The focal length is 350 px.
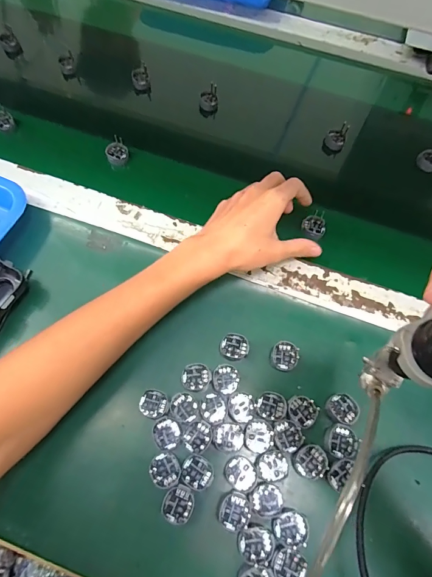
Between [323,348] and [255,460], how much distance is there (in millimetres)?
128

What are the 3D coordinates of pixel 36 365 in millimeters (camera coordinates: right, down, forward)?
(-137, 59, 265)

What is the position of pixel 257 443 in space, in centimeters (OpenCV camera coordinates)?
(3.7, 14.0, 31.2)

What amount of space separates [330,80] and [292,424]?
43.32 inches

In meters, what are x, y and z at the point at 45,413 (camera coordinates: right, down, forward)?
(-0.134, 0.098, 0.273)

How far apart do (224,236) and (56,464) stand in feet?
0.846

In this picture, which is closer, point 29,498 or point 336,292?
point 29,498

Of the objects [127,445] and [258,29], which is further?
[258,29]

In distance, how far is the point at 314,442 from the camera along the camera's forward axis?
1.031 feet

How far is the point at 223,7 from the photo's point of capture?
59.4 cm

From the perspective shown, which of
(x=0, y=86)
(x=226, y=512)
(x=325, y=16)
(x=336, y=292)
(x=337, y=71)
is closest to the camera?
(x=226, y=512)

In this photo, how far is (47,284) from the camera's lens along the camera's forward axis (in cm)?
37.4

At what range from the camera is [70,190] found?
0.427 metres

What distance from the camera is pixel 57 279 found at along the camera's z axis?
377 mm

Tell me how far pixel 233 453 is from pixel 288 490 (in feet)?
0.181

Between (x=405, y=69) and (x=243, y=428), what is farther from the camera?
(x=405, y=69)

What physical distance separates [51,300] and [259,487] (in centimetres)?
27.4

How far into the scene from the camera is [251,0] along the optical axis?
0.608 m

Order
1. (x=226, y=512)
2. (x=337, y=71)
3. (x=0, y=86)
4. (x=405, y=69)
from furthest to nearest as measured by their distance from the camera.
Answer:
1. (x=337, y=71)
2. (x=0, y=86)
3. (x=405, y=69)
4. (x=226, y=512)

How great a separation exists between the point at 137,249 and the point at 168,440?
20.3 centimetres

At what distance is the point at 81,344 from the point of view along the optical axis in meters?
0.279

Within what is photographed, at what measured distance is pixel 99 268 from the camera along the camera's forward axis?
0.380 m

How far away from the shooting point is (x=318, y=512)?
0.956 feet
